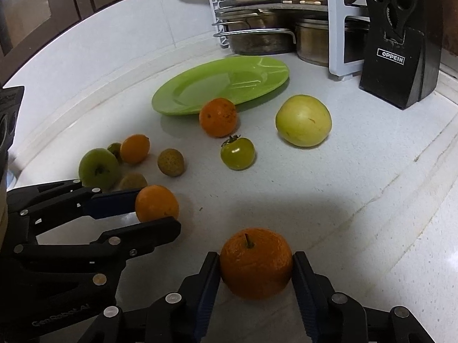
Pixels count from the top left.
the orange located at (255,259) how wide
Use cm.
about 3.6 centimeters
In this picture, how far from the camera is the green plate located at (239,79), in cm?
about 32.0 centimeters
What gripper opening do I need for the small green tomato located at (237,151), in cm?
about 3.0 centimeters
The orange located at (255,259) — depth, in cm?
about 10.0 centimeters
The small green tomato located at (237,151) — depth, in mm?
about 178 millimeters
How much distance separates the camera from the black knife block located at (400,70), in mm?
about 200 millimeters
